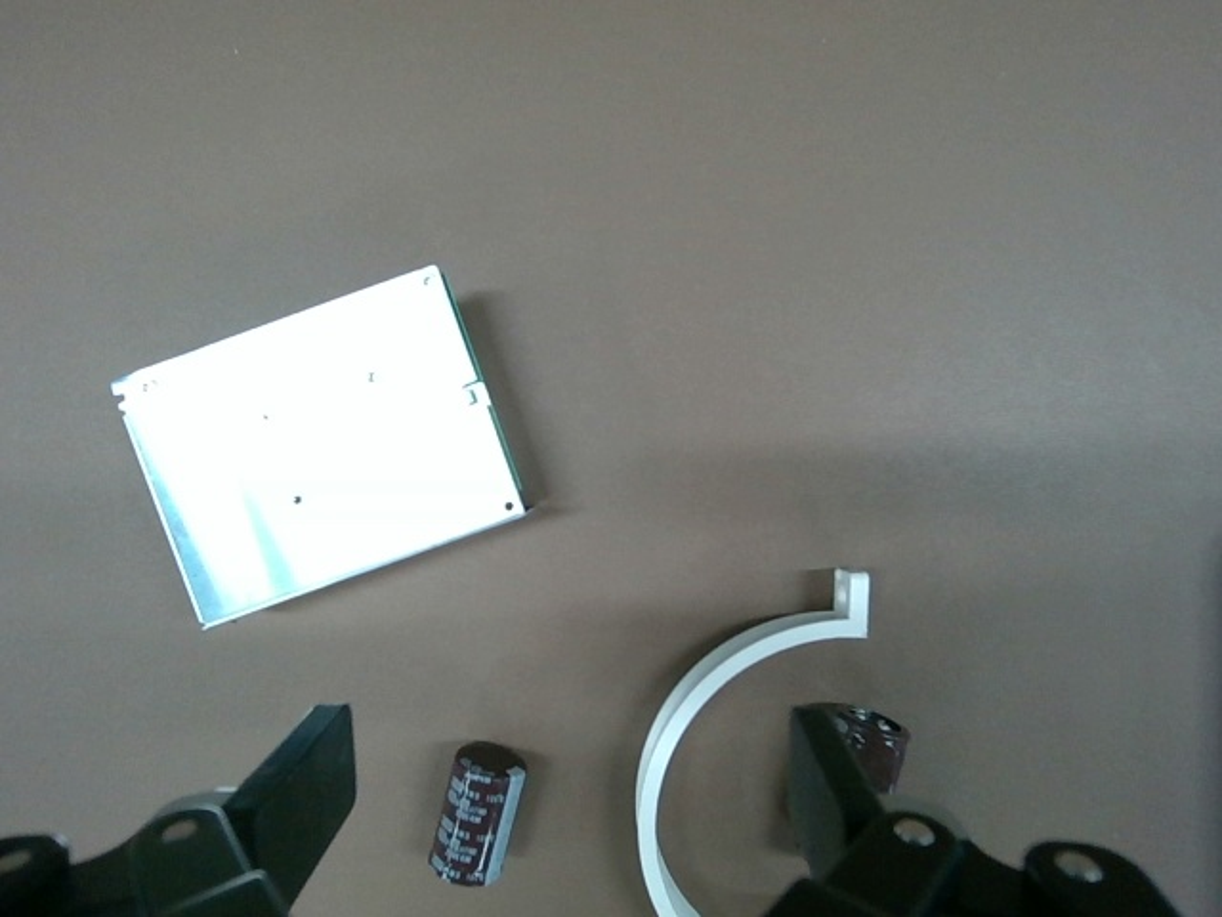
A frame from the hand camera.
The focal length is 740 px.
[request] I'm about to grab the metal plate. How wide is it? I need it in inches.
[reply] 5.1
[request] Camera distance of the metal plate? I need it in inches.
[reply] 10.7
